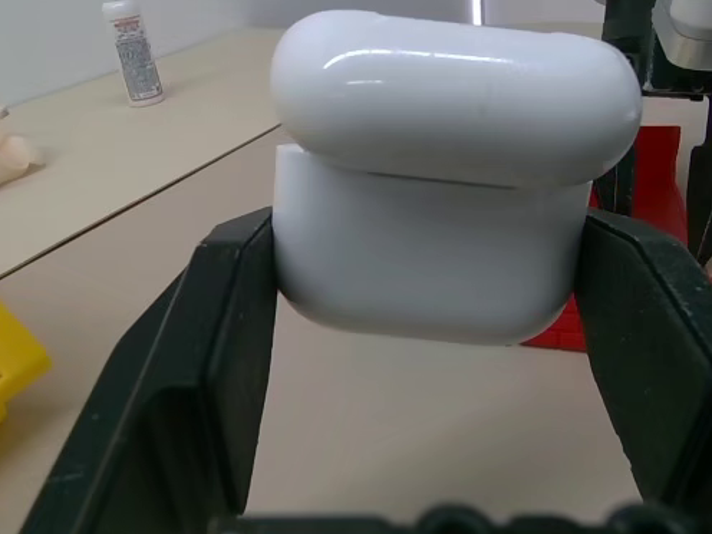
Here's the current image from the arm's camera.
The breadth of the white case is about 0.048 m.
